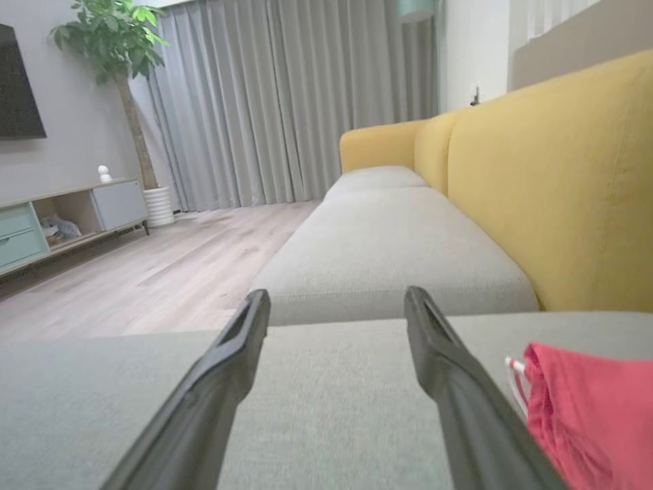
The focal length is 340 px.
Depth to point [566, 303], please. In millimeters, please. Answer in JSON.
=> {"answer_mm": 533}
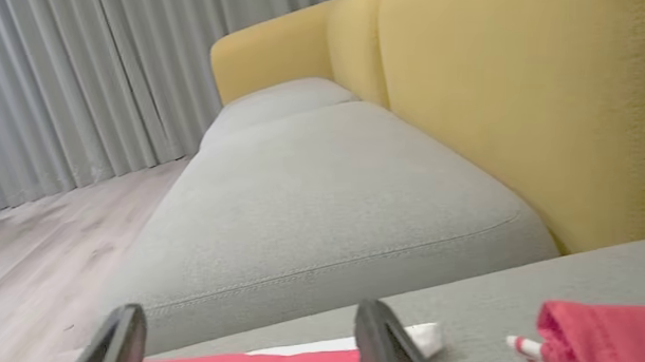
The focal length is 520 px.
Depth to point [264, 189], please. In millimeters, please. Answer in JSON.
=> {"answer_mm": 801}
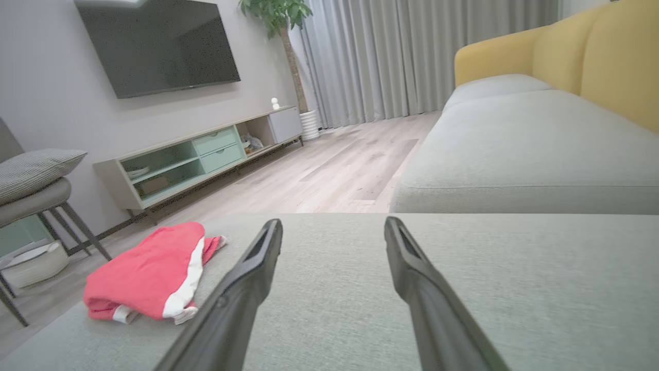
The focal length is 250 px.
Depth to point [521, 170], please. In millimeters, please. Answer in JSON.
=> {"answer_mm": 490}
